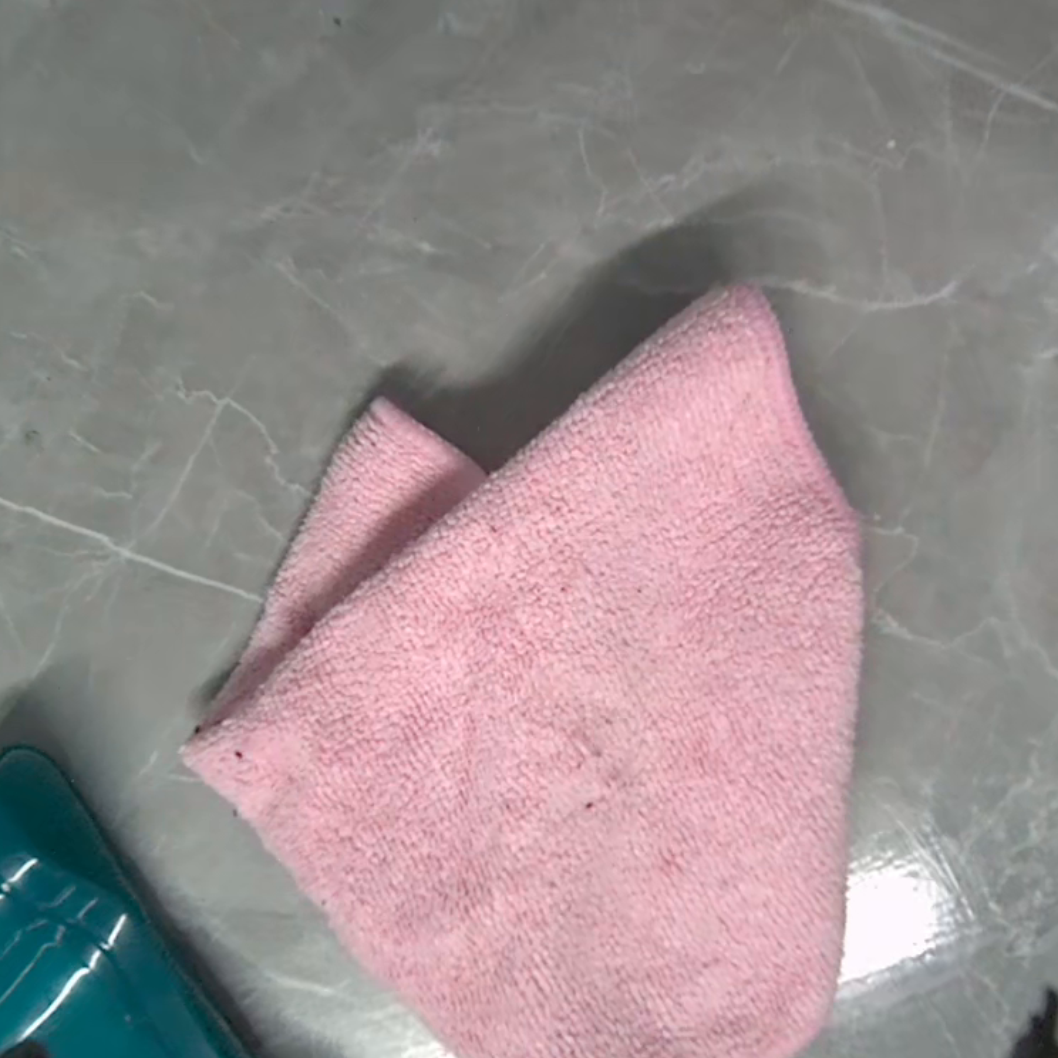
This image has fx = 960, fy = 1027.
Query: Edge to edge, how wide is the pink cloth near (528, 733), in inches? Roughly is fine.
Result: 6 inches.
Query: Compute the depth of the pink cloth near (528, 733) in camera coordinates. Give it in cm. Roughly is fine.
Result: 23 centimetres.
